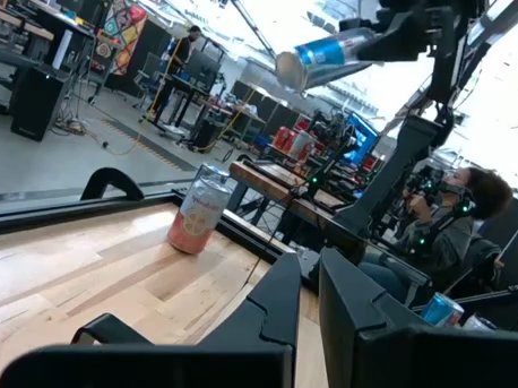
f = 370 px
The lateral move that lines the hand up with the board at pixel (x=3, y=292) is 0.26 m to the left.
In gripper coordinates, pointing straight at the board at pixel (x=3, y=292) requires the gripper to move down.
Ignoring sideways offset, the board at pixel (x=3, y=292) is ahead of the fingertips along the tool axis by 0.20 m.
